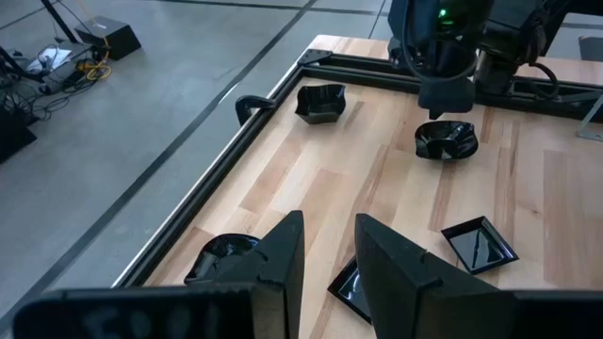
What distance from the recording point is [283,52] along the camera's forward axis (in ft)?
8.031

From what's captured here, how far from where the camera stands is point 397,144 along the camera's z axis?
50.3 centimetres

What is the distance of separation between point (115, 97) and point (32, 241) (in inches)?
48.49

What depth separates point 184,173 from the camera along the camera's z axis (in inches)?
67.38

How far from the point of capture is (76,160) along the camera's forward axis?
192.1cm

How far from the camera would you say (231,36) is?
275.9 cm

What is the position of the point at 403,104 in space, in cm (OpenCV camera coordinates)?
(18.5, -12.6, 56.5)

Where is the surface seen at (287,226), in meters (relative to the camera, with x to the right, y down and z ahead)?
(-0.005, 0.016, 0.092)

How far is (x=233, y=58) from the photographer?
2.488 m

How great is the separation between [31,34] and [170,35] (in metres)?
1.426

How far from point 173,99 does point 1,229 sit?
1.232 meters

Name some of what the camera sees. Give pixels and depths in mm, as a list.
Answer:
- wavy plate (320, 102): 567 mm

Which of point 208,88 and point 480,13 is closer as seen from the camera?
point 480,13

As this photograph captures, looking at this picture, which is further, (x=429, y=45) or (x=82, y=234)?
(x=82, y=234)

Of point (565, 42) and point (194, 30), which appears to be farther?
point (194, 30)

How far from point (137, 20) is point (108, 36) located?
2.768 ft

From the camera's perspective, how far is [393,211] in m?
0.424

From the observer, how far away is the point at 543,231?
1.239ft
